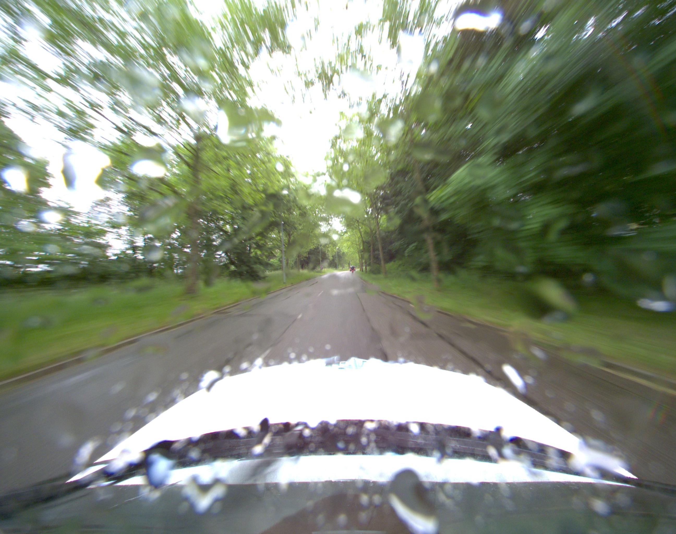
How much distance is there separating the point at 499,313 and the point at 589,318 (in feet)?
5.43

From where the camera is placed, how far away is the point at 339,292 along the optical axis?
15.5 meters

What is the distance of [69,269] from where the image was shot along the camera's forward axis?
2332cm

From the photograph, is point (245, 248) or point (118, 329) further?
point (245, 248)

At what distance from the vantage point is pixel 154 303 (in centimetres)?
1071

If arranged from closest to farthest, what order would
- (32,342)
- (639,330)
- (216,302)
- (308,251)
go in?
(639,330), (32,342), (216,302), (308,251)

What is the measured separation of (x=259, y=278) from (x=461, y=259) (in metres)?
17.5

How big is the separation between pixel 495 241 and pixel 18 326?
1282cm

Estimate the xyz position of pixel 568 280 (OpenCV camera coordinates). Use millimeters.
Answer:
(7193, 464, 8048)

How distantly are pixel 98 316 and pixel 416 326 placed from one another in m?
9.76

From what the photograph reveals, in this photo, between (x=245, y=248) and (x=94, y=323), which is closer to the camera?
(x=94, y=323)

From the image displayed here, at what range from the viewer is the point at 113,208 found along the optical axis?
1863 cm

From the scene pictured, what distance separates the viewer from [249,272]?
24.1m

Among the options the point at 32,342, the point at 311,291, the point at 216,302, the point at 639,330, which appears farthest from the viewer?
the point at 311,291

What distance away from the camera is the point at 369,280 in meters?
23.8

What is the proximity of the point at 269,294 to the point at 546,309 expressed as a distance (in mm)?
14212

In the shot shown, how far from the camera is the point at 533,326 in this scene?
4.95 metres

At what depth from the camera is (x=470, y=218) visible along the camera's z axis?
976 centimetres

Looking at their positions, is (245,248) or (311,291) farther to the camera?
(245,248)

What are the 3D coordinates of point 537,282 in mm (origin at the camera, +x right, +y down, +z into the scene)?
(7020, 602, 9095)

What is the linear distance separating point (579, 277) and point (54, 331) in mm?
14518

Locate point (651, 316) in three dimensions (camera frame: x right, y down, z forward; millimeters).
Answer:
(5499, 898, 4507)

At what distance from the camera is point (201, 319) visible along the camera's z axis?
8820mm
